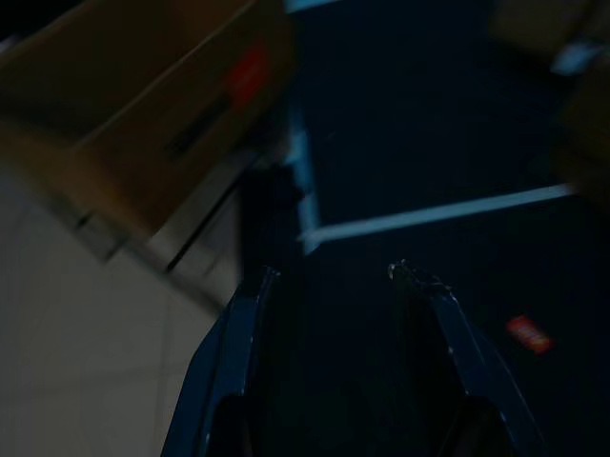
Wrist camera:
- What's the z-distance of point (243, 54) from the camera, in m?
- about 0.575 meters
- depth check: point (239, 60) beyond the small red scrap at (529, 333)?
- nope
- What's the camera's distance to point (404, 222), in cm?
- about 90.2 centimeters
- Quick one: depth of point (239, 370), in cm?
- about 6.8 centimeters
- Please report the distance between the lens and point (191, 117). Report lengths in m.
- about 0.522 meters
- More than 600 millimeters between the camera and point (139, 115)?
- nope
